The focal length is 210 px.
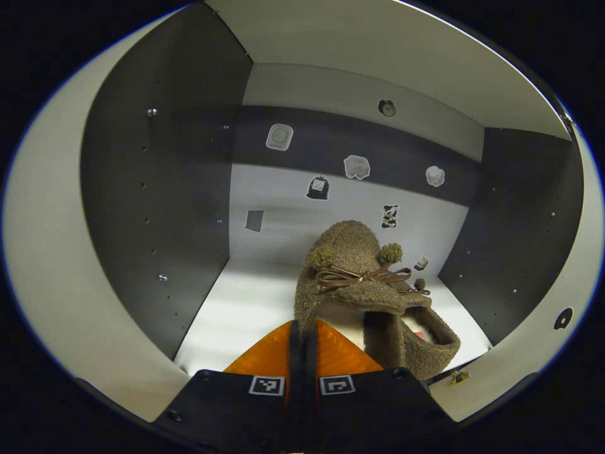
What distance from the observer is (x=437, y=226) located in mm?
376

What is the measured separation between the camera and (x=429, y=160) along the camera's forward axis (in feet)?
1.03

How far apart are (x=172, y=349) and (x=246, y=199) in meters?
0.30

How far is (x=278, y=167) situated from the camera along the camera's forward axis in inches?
12.94

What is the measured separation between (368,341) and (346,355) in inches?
3.11

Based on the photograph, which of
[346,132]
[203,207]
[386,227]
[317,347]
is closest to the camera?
[317,347]

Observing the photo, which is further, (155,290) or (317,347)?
(155,290)

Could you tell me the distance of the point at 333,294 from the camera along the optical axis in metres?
0.14

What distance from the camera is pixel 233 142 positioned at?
297 millimetres

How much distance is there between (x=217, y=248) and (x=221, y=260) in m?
0.04

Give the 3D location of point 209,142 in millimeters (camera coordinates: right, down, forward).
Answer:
(-119, -124, 217)

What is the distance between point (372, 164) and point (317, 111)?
14.2 cm

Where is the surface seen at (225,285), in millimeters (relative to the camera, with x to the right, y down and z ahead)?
(-137, 117, 326)

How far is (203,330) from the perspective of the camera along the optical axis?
0.728 ft

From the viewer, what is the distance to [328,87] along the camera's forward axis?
0.26m

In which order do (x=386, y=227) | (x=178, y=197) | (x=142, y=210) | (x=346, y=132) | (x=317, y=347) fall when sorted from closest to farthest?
1. (x=317, y=347)
2. (x=142, y=210)
3. (x=178, y=197)
4. (x=346, y=132)
5. (x=386, y=227)

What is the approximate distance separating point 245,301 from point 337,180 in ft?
0.91

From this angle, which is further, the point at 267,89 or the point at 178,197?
the point at 267,89

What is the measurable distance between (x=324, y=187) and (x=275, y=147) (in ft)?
0.38

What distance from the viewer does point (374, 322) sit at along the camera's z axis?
0.15m

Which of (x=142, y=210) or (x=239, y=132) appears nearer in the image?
(x=142, y=210)

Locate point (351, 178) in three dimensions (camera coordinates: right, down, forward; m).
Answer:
(0.086, -0.098, 0.337)

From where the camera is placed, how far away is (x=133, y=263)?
0.389ft
